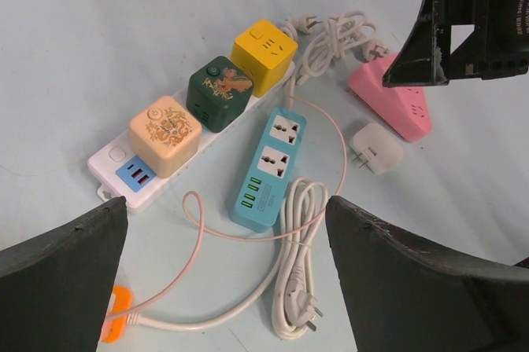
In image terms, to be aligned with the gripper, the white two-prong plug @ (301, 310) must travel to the left.
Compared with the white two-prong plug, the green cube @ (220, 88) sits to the left in the photo.
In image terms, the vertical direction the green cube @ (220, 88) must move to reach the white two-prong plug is down.
